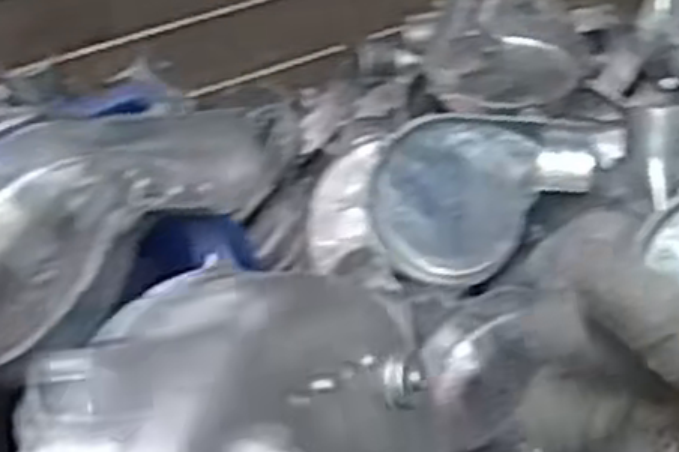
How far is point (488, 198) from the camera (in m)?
0.971
